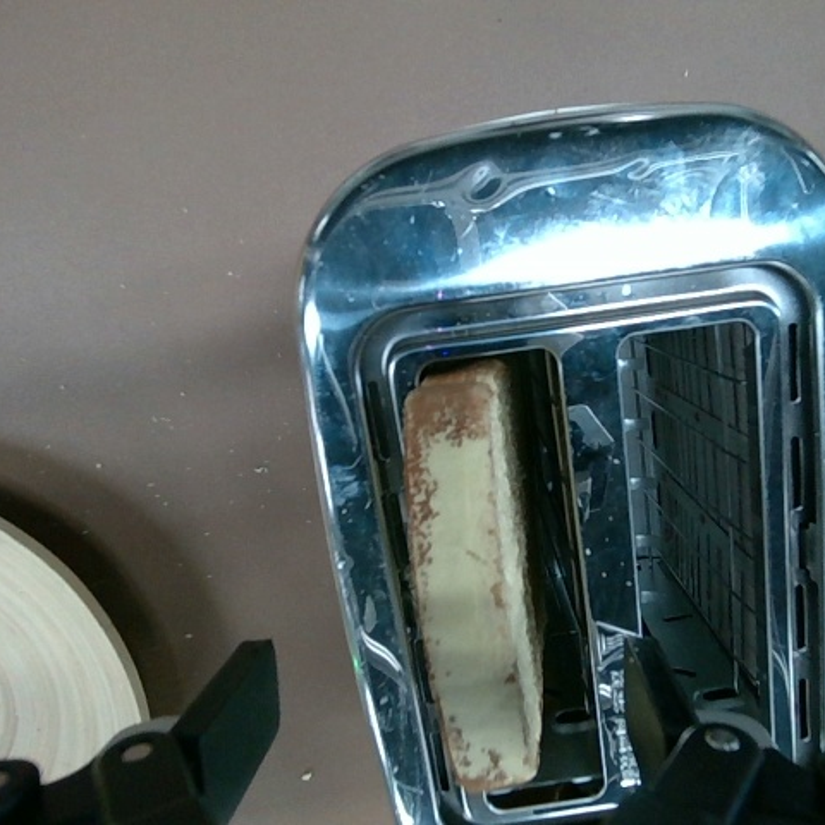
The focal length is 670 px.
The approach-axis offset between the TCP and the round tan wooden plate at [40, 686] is 18.9 cm.
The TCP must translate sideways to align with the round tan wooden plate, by 23.7 cm left.
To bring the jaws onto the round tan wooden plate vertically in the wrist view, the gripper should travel 11.2 cm down.
